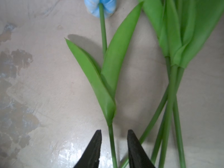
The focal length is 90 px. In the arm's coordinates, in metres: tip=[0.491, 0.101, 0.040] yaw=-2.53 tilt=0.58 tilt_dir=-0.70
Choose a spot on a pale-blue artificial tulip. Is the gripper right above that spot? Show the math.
Pale-blue artificial tulip: pixel (103, 29)
Going straight down, the gripper lands at: (114, 134)
Gap right in the image ≈ -0.012 m
Gap up in the image ≈ 0.108 m
Image right, in the arm's axes = (cos(yaw), sin(yaw)) = (cos(-2.53), sin(-2.53)) = (-0.819, -0.574)
Image up, in the arm's axes = (-sin(yaw), cos(yaw)) = (0.574, -0.819)
Move = gap right × image right + gap up × image up = -0.012 × (-0.819, -0.574) + 0.108 × (0.574, -0.819) = (0.072, -0.082) m
New position = tip + move = (0.491, 0.101) + (0.072, -0.082) = (0.563, 0.019) m
Length of the move = √(0.072² + (-0.082)²) = 0.109 m
Lined up (within 0.02 m)? 0.109 ≥ 0.02, so no
